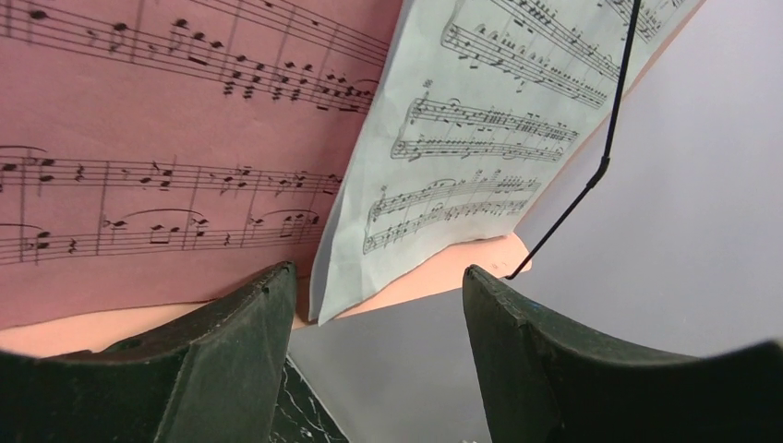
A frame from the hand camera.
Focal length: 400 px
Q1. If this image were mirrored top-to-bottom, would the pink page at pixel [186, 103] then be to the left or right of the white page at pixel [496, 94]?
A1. left

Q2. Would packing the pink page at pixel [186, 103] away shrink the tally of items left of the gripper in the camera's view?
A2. yes

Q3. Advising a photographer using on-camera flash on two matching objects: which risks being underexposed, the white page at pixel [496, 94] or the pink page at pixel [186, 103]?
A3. the white page

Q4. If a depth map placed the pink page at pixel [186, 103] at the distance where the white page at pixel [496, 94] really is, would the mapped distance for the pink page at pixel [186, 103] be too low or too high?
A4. too high

